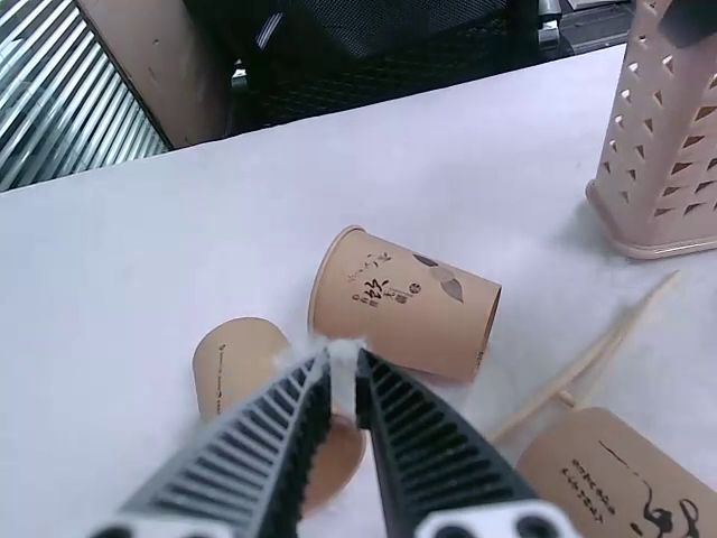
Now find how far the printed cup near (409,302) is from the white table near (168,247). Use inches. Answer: Roughly 9.6 in
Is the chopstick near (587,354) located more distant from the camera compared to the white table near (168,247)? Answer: No
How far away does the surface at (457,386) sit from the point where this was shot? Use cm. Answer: Roughly 27.3 cm
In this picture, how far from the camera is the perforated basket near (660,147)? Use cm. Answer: Roughly 23.3 cm
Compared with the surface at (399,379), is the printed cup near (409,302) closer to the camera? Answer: No
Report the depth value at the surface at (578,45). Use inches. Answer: Roughly 71.0 in
